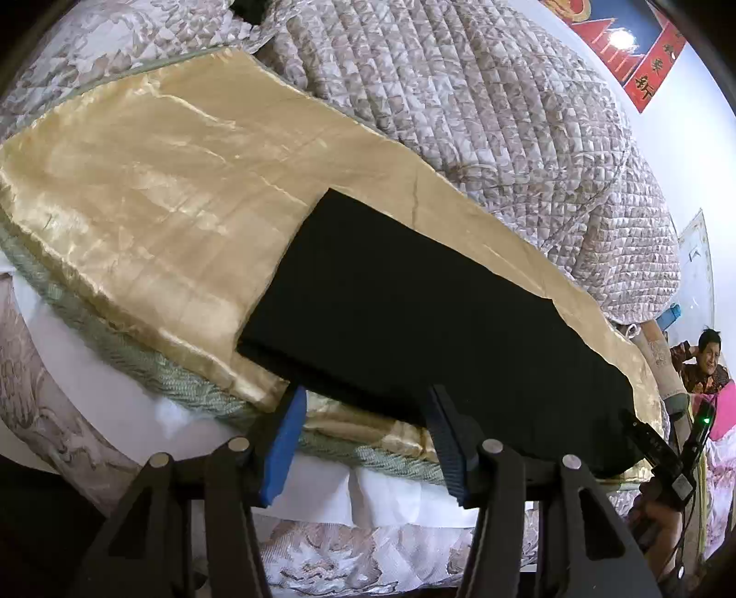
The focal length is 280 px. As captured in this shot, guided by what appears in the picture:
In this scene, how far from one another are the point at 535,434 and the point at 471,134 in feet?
1.669

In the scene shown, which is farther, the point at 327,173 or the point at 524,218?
the point at 524,218

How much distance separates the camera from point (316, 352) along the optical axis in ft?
0.408

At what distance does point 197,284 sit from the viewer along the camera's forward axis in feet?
0.370

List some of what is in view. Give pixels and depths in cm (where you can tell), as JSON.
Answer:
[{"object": "red poster", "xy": [639, 60]}, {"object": "pants", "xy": [414, 322], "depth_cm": 17.0}]

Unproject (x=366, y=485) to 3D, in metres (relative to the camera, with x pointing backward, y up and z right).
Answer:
(-0.114, -0.078, 0.001)

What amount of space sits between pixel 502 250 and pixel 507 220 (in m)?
0.231

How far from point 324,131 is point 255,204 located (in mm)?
229

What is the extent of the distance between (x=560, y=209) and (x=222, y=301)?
0.673 metres

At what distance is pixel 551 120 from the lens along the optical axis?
0.355 m

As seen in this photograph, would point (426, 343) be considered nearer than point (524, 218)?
Yes

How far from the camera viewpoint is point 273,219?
167 millimetres

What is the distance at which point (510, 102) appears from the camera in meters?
0.370

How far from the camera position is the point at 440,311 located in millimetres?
190

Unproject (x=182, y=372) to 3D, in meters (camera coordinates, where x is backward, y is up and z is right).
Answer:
(-0.096, -0.023, -0.073)

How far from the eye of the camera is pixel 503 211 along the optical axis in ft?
1.744

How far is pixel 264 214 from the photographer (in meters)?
0.166

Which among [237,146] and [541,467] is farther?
[237,146]
